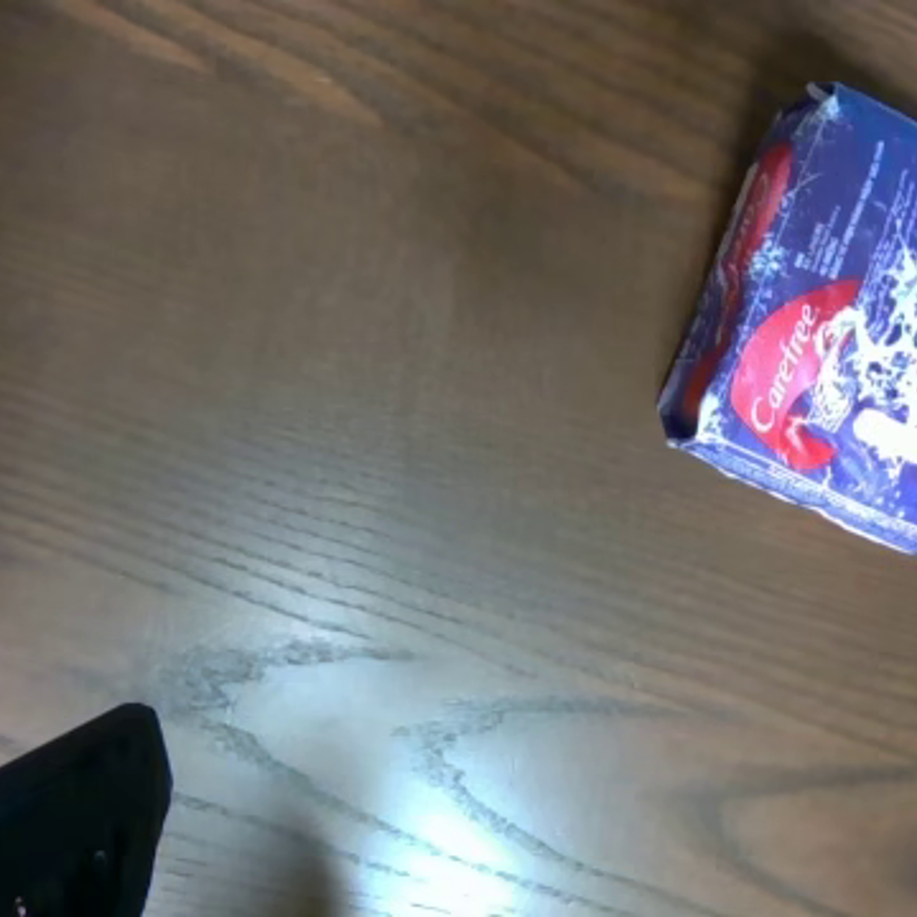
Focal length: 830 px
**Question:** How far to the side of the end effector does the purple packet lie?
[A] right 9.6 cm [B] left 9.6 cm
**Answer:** A

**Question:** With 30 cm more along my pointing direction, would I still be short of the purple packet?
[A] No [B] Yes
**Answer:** A

